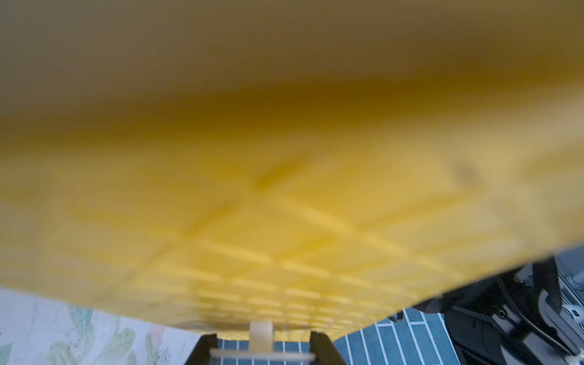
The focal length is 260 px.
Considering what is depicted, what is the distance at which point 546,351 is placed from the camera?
0.18 meters

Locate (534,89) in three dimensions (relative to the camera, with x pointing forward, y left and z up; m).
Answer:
(0.043, -0.035, 0.013)

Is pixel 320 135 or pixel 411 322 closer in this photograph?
pixel 320 135

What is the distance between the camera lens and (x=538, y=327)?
17.9 cm

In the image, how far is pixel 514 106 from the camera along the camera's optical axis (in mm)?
43

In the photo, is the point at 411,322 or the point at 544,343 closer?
the point at 544,343

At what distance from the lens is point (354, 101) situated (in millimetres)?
41

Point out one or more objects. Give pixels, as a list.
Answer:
- white tab handle [261,354]

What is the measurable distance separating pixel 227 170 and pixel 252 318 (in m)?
0.07

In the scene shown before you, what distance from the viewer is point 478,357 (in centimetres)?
21.8

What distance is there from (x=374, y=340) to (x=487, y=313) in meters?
0.54

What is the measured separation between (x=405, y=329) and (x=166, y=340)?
578mm

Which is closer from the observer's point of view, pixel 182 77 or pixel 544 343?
pixel 182 77

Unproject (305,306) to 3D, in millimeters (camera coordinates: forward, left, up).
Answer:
(85, -4, -39)

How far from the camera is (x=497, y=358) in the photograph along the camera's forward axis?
0.660 ft

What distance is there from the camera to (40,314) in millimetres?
170

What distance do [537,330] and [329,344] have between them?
0.17m

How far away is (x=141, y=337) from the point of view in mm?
295
